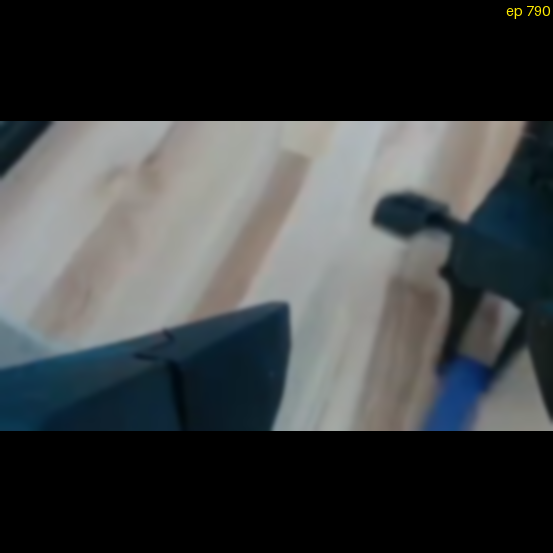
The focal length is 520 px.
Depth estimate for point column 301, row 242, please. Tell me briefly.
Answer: Roughly 0.397 m from the viewpoint.
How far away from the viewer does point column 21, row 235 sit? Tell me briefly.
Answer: Looks like 0.421 m.
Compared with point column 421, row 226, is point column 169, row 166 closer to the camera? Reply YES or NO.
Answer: NO
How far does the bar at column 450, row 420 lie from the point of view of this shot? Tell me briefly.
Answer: The bar at column 450, row 420 sits about 0.317 m away.
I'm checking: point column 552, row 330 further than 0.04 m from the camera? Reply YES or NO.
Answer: YES
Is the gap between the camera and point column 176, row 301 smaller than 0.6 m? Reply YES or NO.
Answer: YES
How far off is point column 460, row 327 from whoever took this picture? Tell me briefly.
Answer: Roughly 0.316 m from the viewpoint.
